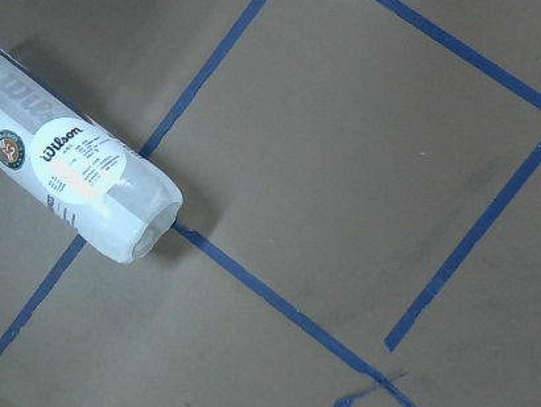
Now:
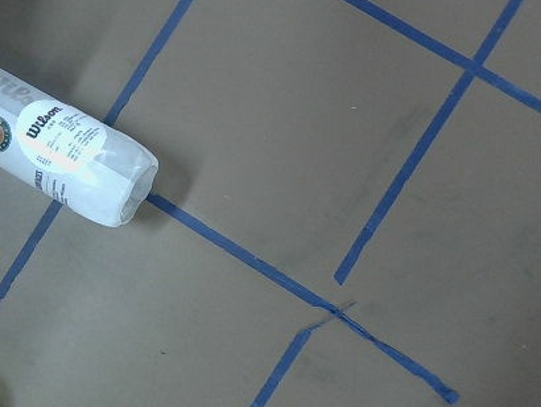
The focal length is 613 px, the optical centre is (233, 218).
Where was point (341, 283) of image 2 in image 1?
[391, 349]
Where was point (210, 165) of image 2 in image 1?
[256, 204]
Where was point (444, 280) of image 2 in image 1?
[511, 359]
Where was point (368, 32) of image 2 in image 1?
[447, 69]
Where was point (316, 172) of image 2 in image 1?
[373, 222]
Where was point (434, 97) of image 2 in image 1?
[518, 148]
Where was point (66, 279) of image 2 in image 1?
[91, 313]
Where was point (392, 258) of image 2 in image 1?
[453, 327]
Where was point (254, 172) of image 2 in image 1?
[303, 216]
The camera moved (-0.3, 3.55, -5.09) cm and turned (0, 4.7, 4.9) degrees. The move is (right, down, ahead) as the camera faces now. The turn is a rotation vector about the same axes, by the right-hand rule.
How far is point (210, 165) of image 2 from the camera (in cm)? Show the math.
Match in image 1: (256, 204)
Lens distortion: small
With the camera's turn undone = (256, 204) rotated by (0, -4.7, -4.9) degrees = (204, 204)
Disparity in y = 204 - 165 = 39 px
Pixels from centre = 204 - 218 = -14 px
Depth = (focal length * move down - pixels from centre * move ahead) / disparity = (613 * 3.55 - (-14) * (-5.09)) / 39 = (2176.15 - 71.26) / 39 = 2104.89 / 39 = 54.0 cm
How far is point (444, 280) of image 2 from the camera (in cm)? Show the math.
Match in image 1: (511, 359)
Lens distortion: small
With the camera's turn undone = (511, 359) rotated by (0, -4.7, -4.9) degrees = (463, 333)
Disparity in y = 333 - 280 = 53 px
Pixels from centre = 333 - 218 = 115 px
Depth = (focal length * move down - pixels from centre * move ahead) / disparity = (613 * 3.55 - 115 * (-5.09)) / 53 = (2176.15 - (-585.35)) / 53 = 2761.5 / 53 = 52.1 cm
